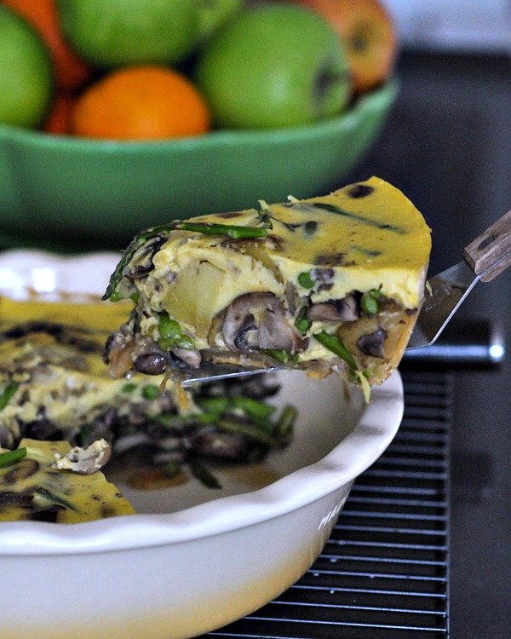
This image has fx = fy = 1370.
Operator: Estimate the camera's range to the orange seen at (140, 106). Answer in cm.
Robot: Approximately 69.8 cm
Operator: What size is the slice of quiche seen at (278, 287) along its longest edge? Answer in cm.
Robot: Approximately 11.9 cm
Operator: What is the length of the orange seen at (140, 106) at its widest or tallest, whichever is longer? Answer in cm.
Robot: Approximately 6.7 cm
